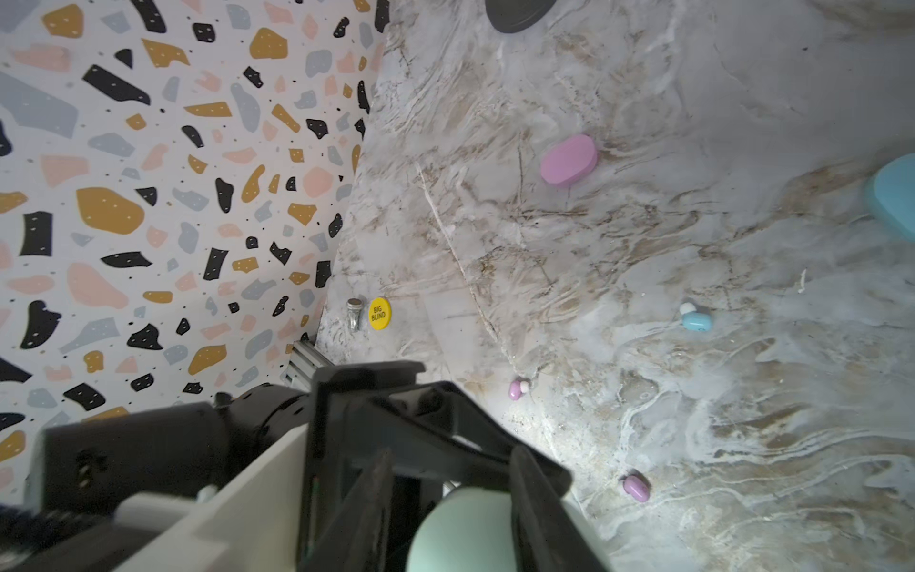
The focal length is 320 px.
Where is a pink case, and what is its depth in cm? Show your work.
Position in the image: (570, 159)
Endpoints: (559, 144), (580, 178)
Size in pixels = √((580 − 559)² + (178 − 144)²) = 40 px
True size ≈ 4.5 cm
Distance from the camera = focal length × true size / size in pixels = 320 × 4.5 / 40 = 36.0 cm
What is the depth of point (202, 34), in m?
0.451
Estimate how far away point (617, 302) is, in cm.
33.2
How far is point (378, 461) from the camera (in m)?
0.086
